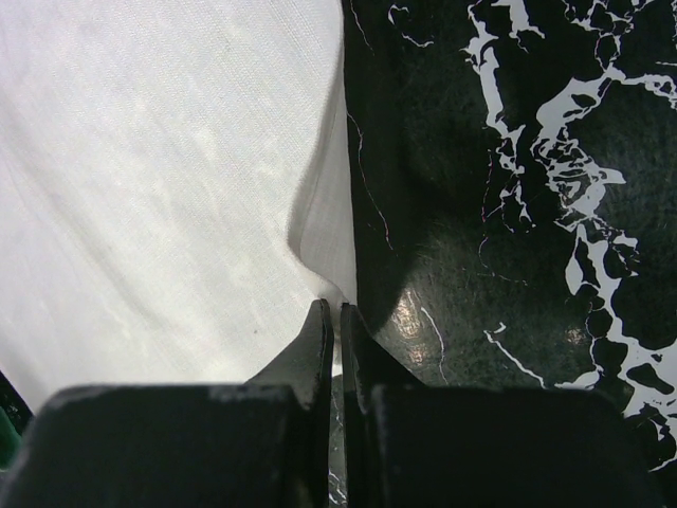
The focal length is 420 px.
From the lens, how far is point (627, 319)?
17.0cm

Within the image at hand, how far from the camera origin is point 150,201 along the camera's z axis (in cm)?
25.6

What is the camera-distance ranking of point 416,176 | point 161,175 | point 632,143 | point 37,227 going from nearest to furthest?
point 632,143, point 416,176, point 161,175, point 37,227

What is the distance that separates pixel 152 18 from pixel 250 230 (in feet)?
0.394

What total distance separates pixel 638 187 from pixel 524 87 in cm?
5.7

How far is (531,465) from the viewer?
0.030m

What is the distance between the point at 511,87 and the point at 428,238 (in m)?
0.071

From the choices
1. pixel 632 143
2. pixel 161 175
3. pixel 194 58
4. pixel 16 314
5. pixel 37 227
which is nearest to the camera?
pixel 632 143

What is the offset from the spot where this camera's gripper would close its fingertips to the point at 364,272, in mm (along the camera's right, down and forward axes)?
(13, -12, 63)

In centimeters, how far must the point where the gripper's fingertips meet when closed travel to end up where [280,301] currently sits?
9.7

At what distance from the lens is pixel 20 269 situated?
34.2 cm

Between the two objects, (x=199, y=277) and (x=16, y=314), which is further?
(x=16, y=314)

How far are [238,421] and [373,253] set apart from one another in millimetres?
176

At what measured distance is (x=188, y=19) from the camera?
205mm

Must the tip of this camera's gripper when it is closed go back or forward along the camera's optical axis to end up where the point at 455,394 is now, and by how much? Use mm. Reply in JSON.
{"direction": "back", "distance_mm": 115}

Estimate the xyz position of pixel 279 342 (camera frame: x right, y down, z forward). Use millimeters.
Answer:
(-38, 51, 251)

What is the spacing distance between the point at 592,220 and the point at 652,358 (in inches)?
2.54

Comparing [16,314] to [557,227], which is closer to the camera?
[557,227]

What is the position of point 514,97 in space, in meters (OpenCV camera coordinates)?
(0.067, -0.063, 0.160)

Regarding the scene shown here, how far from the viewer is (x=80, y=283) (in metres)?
0.314

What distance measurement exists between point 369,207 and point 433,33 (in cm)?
7.8

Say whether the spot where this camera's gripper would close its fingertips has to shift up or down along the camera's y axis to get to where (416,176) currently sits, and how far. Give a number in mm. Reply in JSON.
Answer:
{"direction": "up", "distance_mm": 56}

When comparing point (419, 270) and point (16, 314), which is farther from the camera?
point (16, 314)

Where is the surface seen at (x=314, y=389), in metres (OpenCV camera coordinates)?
(-0.005, 0.023, 0.073)

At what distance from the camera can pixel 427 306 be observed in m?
0.204

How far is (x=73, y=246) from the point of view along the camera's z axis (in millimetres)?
302

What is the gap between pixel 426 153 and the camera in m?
0.181
